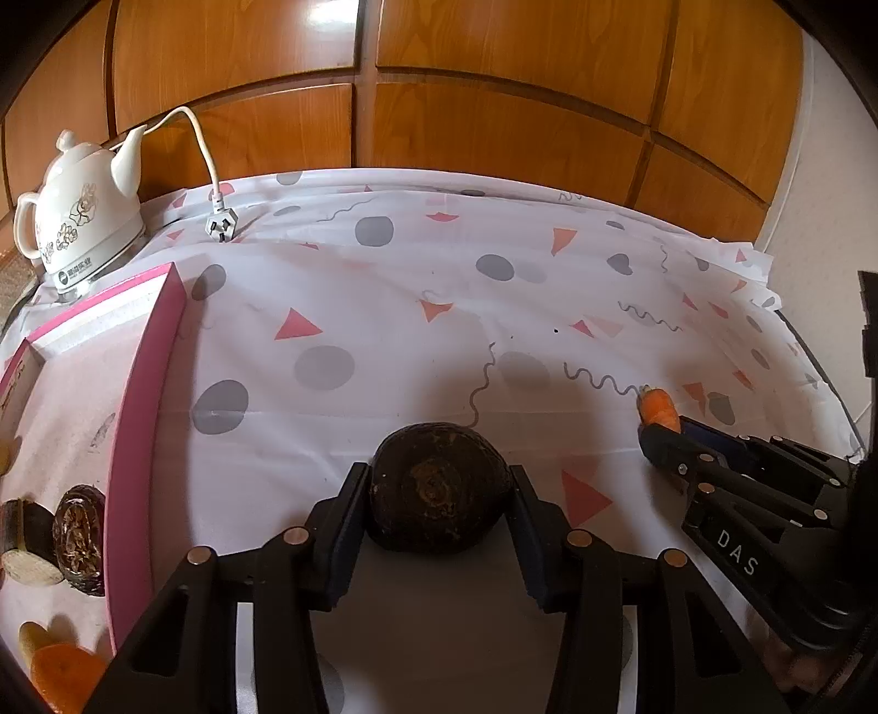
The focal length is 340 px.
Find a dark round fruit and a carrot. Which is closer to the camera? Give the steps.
Dark round fruit: pixel (440, 486), depth ≈ 9.9 cm
Carrot: pixel (657, 407), depth ≈ 14.9 cm
Comparison: 9.9 < 14.9
Answer: dark round fruit
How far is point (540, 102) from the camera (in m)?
0.285
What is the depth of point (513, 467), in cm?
11.3
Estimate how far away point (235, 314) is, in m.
0.172
